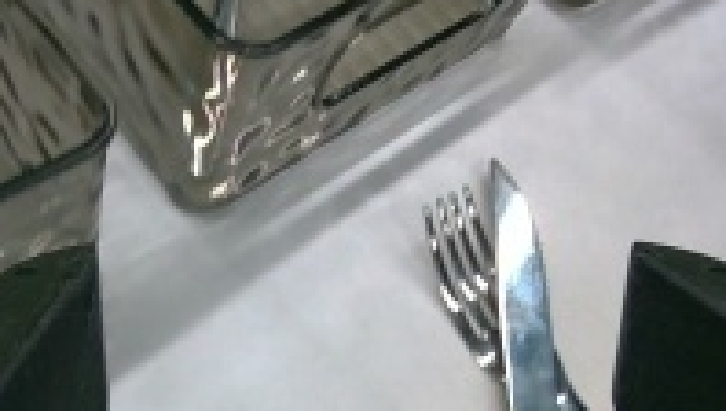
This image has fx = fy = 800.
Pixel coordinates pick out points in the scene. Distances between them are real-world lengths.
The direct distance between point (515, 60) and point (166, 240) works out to 5.9 inches.
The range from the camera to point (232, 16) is 10.5 inches.
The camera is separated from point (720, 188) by 11.9 inches.
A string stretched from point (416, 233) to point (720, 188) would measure 4.9 inches.
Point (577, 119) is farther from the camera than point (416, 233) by 1.8 inches.
